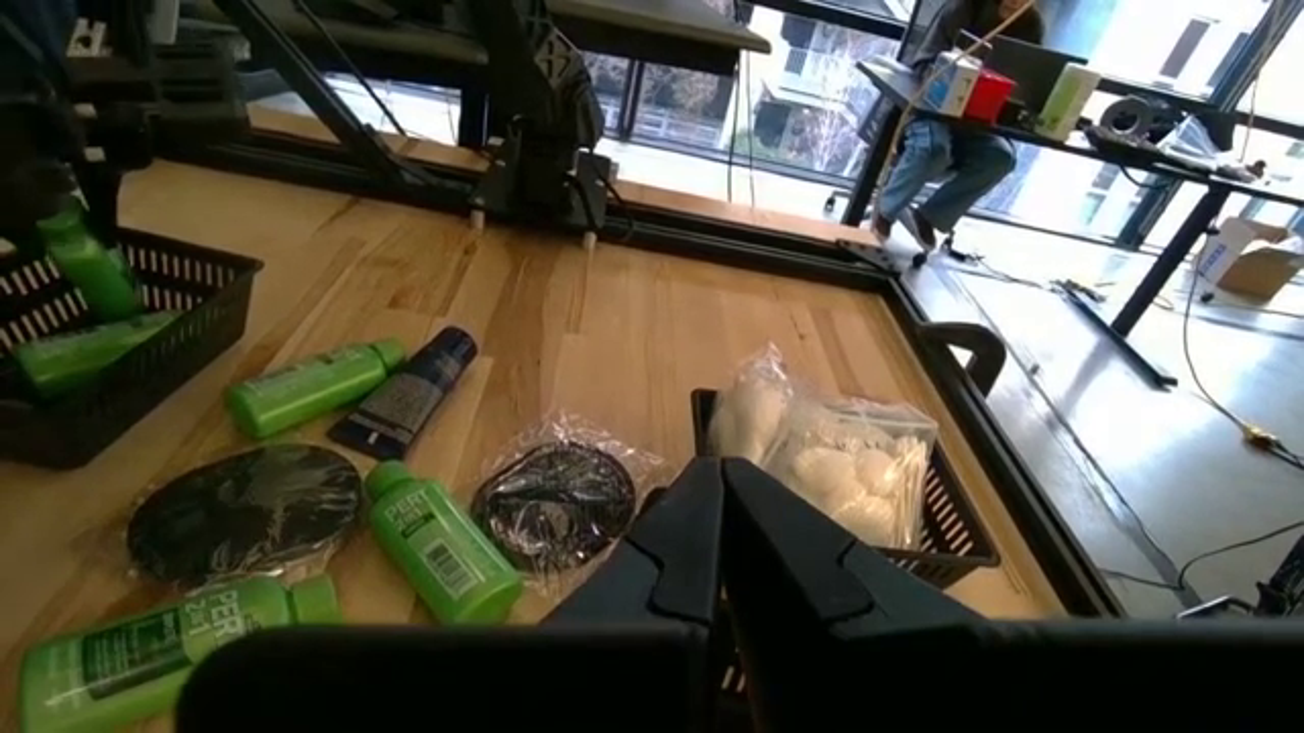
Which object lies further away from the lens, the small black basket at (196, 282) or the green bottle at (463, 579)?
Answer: small black basket
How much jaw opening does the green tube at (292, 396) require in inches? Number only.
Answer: 1.3
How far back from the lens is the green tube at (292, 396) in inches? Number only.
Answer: 14.3
